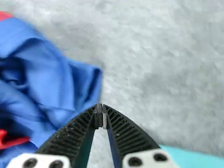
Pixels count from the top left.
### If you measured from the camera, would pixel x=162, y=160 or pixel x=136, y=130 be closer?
Pixel x=162, y=160

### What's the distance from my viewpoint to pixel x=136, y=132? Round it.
10 cm

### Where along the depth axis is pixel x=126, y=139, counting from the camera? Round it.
9 cm

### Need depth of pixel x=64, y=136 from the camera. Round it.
9 cm

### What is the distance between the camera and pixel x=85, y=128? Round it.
10 cm

